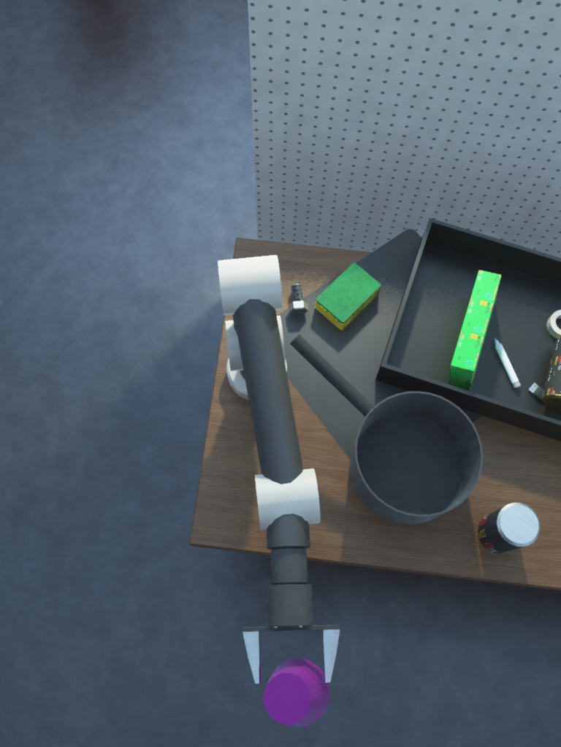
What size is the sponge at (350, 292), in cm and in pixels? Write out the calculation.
Real size ≈ 10.9 cm
Edges: (326, 317), (369, 274)
Apparent size = sqrt((369 - 326)^2 + (317 - 274)^2) = 61 px
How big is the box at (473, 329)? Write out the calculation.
Real size ≈ 20.4 cm
Edges: (457, 387), (490, 272)
Apparent size = sqrt((490 - 457)^2 + (387 - 272)^2) = 120 px
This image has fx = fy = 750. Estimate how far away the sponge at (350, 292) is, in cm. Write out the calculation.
Distance = focal length * real size / apparent size = 750 * 10.9 / 61 = 134.0 cm
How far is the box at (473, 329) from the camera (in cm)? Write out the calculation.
Distance = focal length * real size / apparent size = 750 * 20.4 / 120 = 127.5 cm
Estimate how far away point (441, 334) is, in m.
1.36
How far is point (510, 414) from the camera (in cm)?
126.6
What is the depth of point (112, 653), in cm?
188.1
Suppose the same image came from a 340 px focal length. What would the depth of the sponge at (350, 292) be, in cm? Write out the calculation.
Distance = focal length * real size / apparent size = 340 * 10.9 / 61 = 60.8 cm
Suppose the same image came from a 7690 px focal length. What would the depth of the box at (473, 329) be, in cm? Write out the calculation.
Distance = focal length * real size / apparent size = 7690 * 20.4 / 120 = 1307.3 cm
